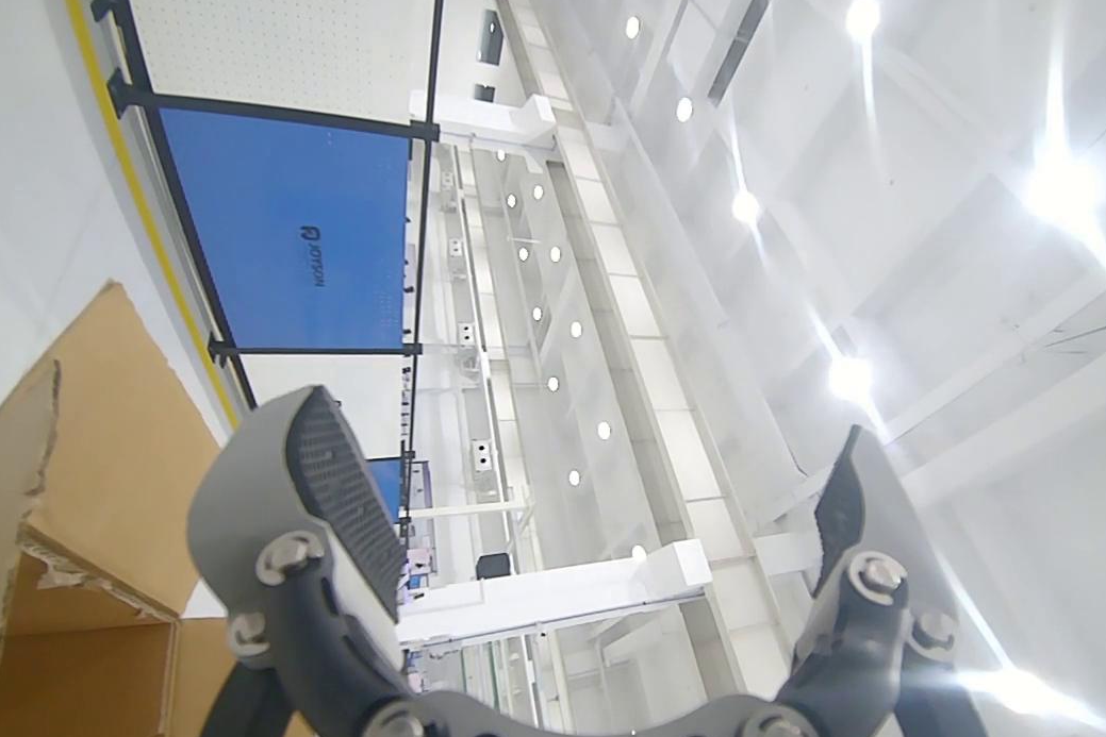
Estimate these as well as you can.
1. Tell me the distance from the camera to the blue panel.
2.39 m.
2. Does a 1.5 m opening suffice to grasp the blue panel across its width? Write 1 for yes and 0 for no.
1
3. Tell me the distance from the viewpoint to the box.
0.36 m.
